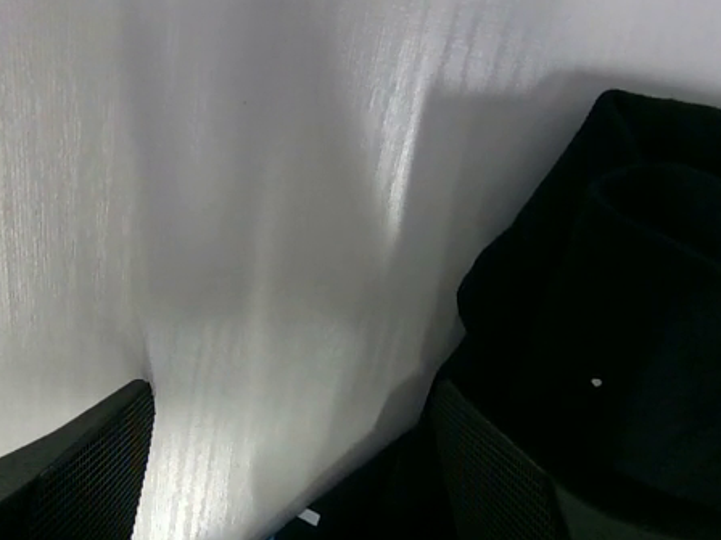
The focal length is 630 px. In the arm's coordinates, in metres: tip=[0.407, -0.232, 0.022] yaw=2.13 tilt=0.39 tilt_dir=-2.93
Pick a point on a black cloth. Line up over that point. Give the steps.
Black cloth: pixel (642, 310)
Spot straight below the gripper: (288, 384)
Offset right in the picture: about 0.059 m
Offset up in the picture: about 0.036 m
Picture right, in the arm's axes = (cos(yaw), sin(yaw)) = (cos(2.13), sin(2.13)) = (-0.531, 0.848)
Picture up, in the arm's axes = (-sin(yaw), cos(yaw)) = (-0.848, -0.531)
Move = offset right * picture right + offset up * picture up = 0.059 * (-0.531, 0.848) + 0.036 * (-0.848, -0.531) = (-0.062, 0.031) m
Target = tip + move = (0.407, -0.232) + (-0.062, 0.031) = (0.345, -0.201) m
Distance to move = sqrt((-0.062)^2 + 0.031^2) = 0.069 m
Already lined up (within 0.02 m)? 0.069 >= 0.02, so no
